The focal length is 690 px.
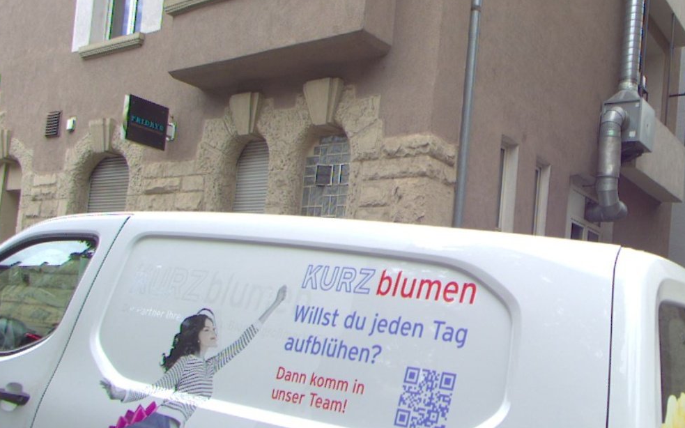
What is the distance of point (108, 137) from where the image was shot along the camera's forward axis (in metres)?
12.2

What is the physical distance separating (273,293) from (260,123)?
25.6 ft

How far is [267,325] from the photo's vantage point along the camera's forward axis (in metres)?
2.14

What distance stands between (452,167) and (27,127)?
30.5 feet

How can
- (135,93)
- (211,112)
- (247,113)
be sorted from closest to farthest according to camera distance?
(247,113)
(211,112)
(135,93)

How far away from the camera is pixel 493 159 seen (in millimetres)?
8659

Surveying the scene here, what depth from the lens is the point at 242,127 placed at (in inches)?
392

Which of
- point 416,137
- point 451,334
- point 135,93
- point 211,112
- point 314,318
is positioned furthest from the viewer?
point 135,93

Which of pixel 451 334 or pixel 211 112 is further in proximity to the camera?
pixel 211 112

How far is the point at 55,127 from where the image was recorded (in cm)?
1352

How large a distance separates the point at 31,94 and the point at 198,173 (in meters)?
5.37

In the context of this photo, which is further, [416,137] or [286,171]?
[286,171]

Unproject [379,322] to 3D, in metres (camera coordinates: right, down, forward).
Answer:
(0.10, 0.27, 1.77)

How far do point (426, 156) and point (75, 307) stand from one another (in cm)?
545

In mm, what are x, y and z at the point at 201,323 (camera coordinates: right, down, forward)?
(-446, 346, 2317)

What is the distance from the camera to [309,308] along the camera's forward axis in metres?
2.06

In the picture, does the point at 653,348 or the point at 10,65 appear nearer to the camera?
the point at 653,348

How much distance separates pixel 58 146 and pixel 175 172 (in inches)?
136

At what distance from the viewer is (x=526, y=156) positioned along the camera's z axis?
367 inches

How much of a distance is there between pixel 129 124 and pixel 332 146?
10.8 ft

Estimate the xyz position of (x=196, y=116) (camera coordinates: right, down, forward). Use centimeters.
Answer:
(-203, -131, 1081)

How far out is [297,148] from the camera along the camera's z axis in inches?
366

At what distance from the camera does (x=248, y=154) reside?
10298 millimetres
